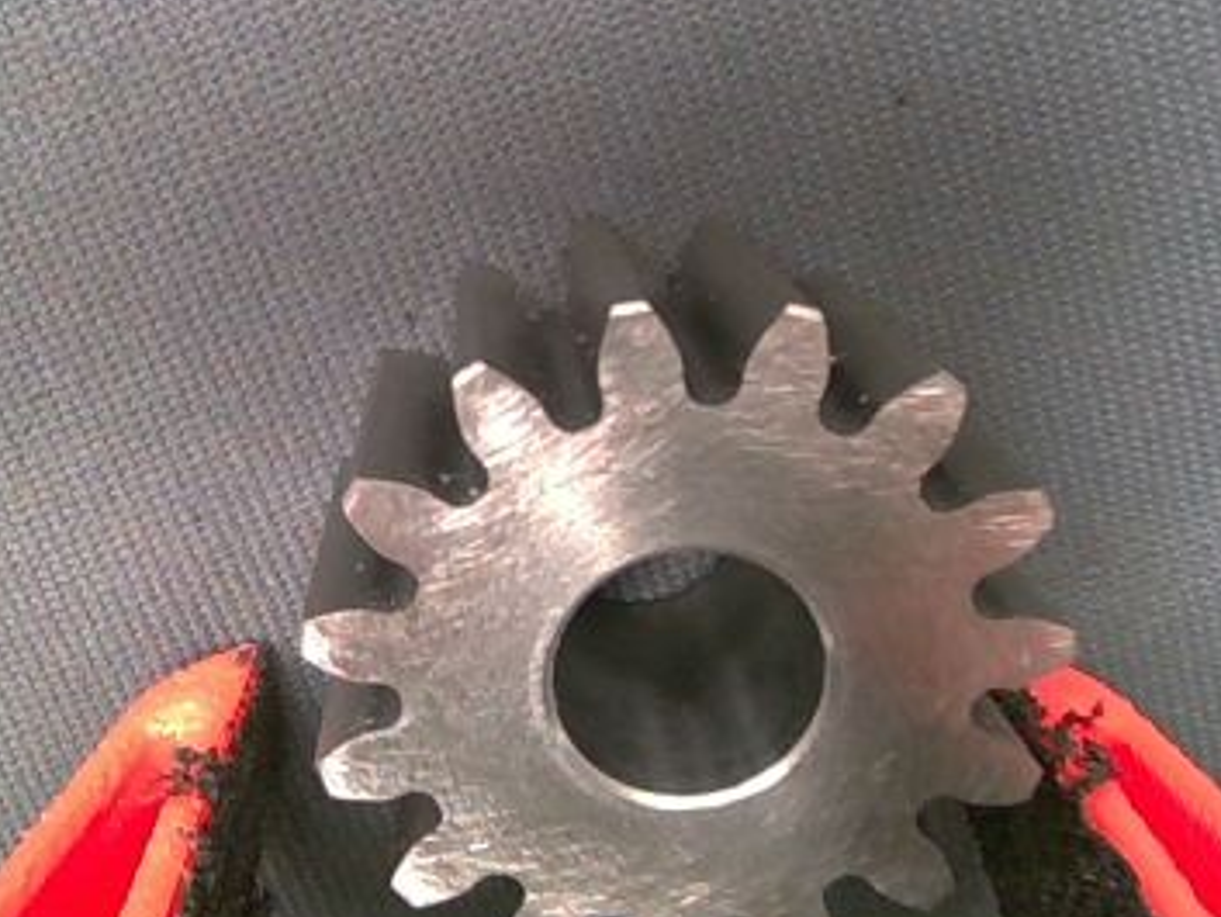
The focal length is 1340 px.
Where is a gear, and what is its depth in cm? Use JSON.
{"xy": [530, 475], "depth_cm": 7.3}
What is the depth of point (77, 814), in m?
0.078
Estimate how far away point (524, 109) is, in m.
0.087
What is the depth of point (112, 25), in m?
0.084
